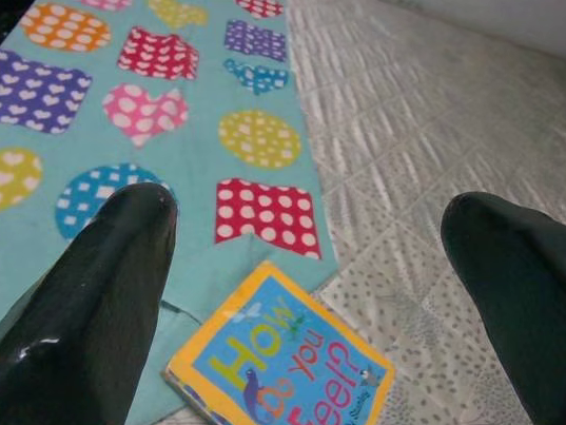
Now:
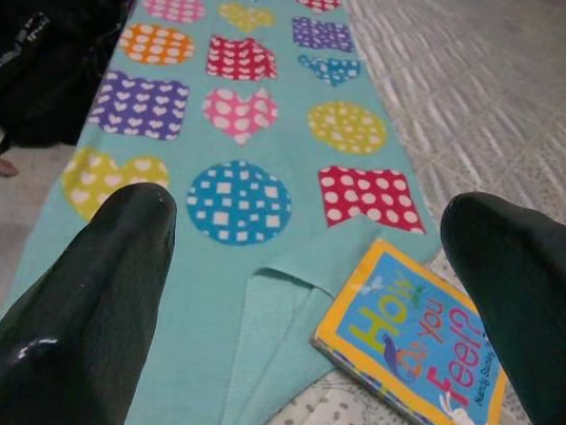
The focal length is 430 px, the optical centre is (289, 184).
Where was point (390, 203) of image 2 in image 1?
[289, 223]
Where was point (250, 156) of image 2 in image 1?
[144, 160]
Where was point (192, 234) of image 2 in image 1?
[53, 241]
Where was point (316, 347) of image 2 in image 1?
[166, 381]
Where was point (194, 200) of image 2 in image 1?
[66, 203]
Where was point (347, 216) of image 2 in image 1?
[238, 234]
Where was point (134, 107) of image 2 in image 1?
[20, 93]
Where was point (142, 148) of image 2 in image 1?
[18, 139]
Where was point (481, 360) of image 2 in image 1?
[352, 400]
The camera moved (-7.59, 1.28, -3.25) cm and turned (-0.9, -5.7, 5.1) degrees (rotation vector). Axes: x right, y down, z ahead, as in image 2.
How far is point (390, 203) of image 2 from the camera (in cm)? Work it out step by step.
Same point in image 1: (289, 223)
Lens distortion: small
Without the rotation = (289, 223) rotated by (0.9, 5.7, -5.1) degrees = (335, 214)
Parallax in x = 335 - 390 = -55 px
Pixels from centre = 335 - 289 = 46 px
Depth = (focal length · move right - pixels from centre · move ahead) / parallax = (430 · (-7.59) - 46 · (-3.25)) / (-55) = (-3263.7 - (-149.5)) / (-55) = -3114.2 / (-55) = 56.6 cm
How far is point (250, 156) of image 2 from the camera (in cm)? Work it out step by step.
Same point in image 1: (144, 160)
Lens distortion: small
Without the rotation = (144, 160) rotated by (0.9, 5.7, -5.1) degrees = (188, 165)
Parallax in x = 188 - 250 = -62 px
Pixels from centre = 188 - 289 = -101 px
Depth = (focal length · move right - pixels from centre · move ahead) / parallax = (430 · (-7.59) - (-101) · (-3.25)) / (-62) = (-3263.7 - 328.25) / (-62) = -3591.95 / (-62) = 57.9 cm
